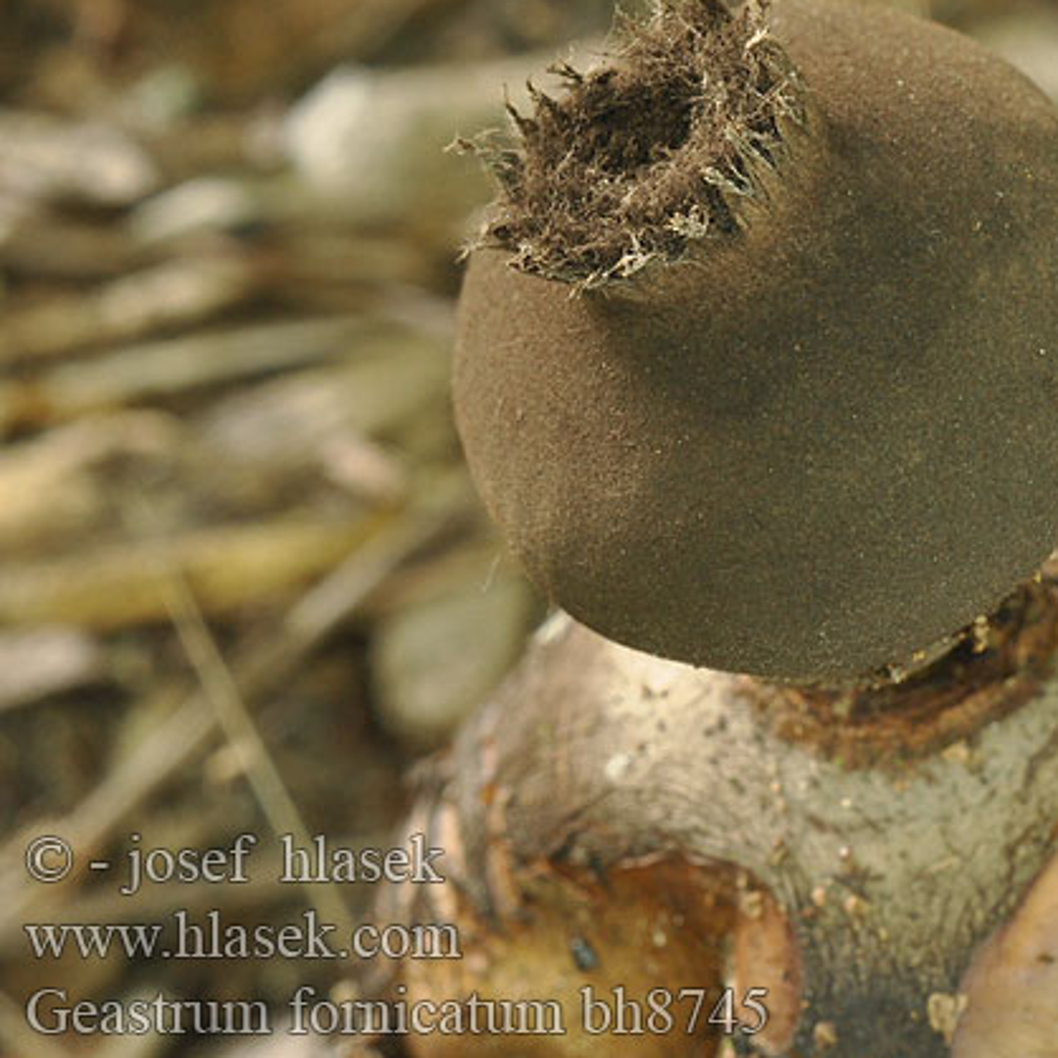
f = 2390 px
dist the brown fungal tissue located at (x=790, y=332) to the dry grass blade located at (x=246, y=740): 5.3 cm
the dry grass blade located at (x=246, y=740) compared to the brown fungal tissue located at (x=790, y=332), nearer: the brown fungal tissue
